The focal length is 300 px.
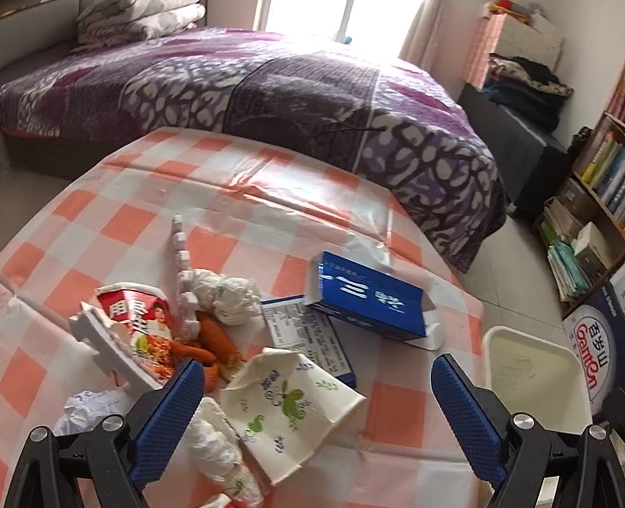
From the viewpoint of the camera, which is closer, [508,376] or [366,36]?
[508,376]

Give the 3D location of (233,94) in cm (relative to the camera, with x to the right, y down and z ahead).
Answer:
(-14.5, -29.8, 48.6)

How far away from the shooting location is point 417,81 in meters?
0.810

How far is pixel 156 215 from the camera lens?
301 mm

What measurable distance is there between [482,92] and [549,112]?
451mm

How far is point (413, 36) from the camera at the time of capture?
1.705m

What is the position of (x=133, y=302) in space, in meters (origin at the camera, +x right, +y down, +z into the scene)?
(-0.138, 0.034, 0.199)

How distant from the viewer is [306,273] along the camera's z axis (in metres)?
0.308

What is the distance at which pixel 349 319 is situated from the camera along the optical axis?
255 mm

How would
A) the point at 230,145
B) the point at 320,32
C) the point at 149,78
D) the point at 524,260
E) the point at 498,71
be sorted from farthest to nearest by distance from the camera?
the point at 320,32, the point at 498,71, the point at 524,260, the point at 149,78, the point at 230,145

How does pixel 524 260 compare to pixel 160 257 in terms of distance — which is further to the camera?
pixel 524 260

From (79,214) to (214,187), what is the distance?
0.565 feet

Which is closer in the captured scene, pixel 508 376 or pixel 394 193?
pixel 508 376

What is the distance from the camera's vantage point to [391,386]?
0.827 ft

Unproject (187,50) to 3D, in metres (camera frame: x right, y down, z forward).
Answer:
(-0.334, -0.552, 0.617)

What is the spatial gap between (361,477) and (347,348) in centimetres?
11.9

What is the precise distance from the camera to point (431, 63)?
1.802 metres

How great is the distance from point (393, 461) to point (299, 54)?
79.6 cm

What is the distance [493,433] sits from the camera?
0.196ft

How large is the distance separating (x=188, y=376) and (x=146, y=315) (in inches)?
5.42

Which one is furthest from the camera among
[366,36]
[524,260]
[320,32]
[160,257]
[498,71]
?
[366,36]

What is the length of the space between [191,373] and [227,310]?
0.149 metres

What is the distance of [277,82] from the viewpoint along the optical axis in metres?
0.482
